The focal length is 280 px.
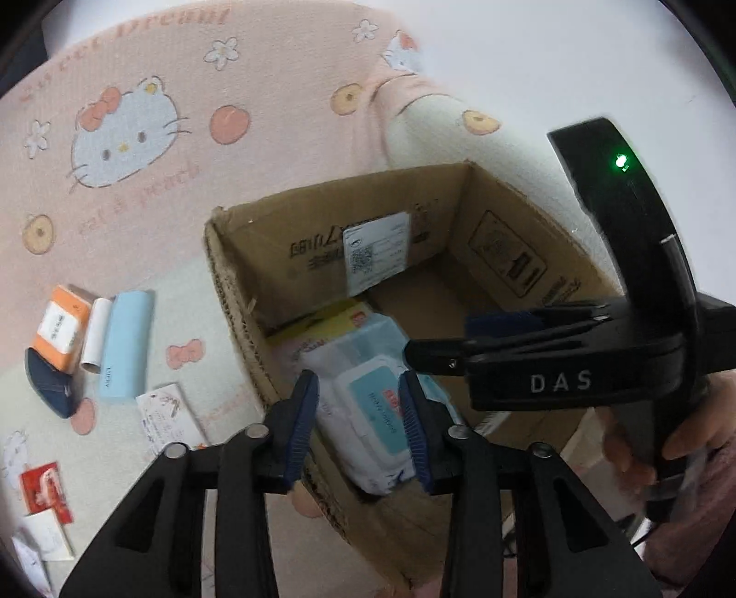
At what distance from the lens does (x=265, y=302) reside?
243 millimetres

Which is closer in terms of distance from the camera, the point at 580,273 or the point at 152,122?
the point at 580,273

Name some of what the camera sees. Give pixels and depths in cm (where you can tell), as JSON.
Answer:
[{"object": "white tube", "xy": [94, 335]}, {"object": "orange carton", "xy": [60, 331]}, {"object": "light-blue case", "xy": [124, 344], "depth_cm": 25.9}]

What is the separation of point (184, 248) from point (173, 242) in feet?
0.07

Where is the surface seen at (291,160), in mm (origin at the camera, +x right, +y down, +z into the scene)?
(-119, -244, 421)

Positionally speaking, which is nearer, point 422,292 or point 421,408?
point 421,408

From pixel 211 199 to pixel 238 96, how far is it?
0.562 ft

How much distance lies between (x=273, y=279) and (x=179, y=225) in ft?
0.83

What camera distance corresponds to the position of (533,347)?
0.286ft

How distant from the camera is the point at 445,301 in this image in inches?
15.47

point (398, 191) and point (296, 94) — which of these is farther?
point (296, 94)

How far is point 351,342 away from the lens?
0.855 ft

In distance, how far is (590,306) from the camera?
4.71 inches

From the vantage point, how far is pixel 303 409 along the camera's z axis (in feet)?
0.31

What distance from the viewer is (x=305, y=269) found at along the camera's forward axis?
249mm

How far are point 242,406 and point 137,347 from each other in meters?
0.16

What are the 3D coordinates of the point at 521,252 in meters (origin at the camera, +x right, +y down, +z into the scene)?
(0.178, -0.059, 0.276)

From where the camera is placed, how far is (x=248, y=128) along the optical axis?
1.154 ft
